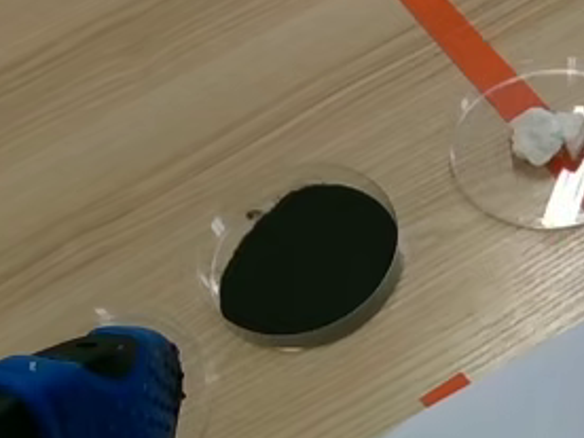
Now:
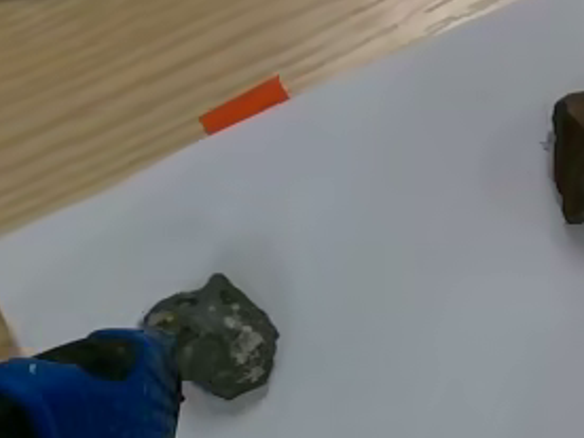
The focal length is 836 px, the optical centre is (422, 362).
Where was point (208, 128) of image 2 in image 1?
[425, 403]
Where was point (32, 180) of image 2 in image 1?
out of view
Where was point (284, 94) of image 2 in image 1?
[467, 380]
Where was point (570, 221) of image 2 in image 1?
out of view
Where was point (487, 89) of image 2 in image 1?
out of view
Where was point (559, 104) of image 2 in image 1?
out of view
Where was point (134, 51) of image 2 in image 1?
[380, 368]
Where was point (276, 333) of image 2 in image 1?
out of view
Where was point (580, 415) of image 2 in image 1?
out of view
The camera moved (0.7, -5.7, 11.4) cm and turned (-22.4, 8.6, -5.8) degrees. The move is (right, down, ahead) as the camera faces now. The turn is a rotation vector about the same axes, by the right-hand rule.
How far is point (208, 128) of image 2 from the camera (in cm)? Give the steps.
Match in image 1: (425, 403)
Lens distortion: small
Without the rotation = (425, 403) rotated by (22.4, -8.6, 5.8) degrees = (307, 56)
Parallax in x = 307 - 208 = 99 px
Pixels from centre = 307 - 422 = -115 px
Depth = (focal length × move right - pixels from centre × move ahead) / parallax = (836 × 0.7 - (-115) × 11.4) / 99 = (585.2 - (-1311)) / 99 = 1896.2 / 99 = 19.2 cm
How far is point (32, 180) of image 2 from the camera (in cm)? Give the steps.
Match in image 1: out of view, so can't triangulate
Estimated depth ≈ 18.6 cm
